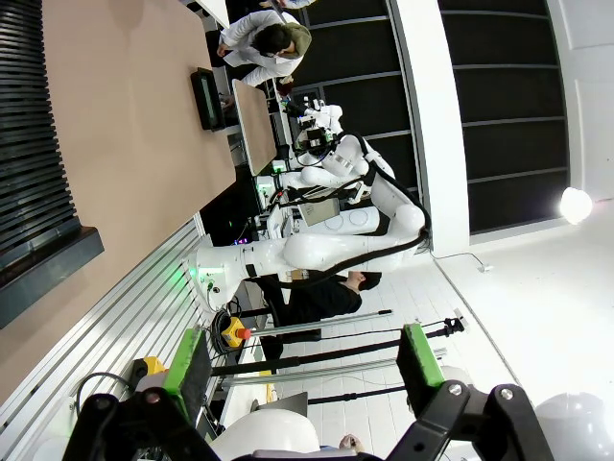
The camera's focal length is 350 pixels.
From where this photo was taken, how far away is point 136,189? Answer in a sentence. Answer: The estimated depth of point 136,189 from the camera is 53.0 centimetres.
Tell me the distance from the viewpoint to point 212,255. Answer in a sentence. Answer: The picture puts point 212,255 at a depth of 104.9 centimetres.
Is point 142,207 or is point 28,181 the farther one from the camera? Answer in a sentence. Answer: Of point 142,207 and point 28,181, the one with the larger depth is point 142,207.
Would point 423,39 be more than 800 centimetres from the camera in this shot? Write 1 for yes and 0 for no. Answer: 0
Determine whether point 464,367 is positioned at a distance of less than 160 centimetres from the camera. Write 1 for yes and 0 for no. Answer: 0
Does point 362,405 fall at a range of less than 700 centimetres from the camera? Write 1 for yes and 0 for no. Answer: 1
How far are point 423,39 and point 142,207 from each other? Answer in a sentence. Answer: The real-world distance between point 423,39 and point 142,207 is approximately 465.8 centimetres.
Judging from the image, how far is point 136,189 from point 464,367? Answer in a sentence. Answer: From point 136,189 to point 464,367 it is 322.9 centimetres.
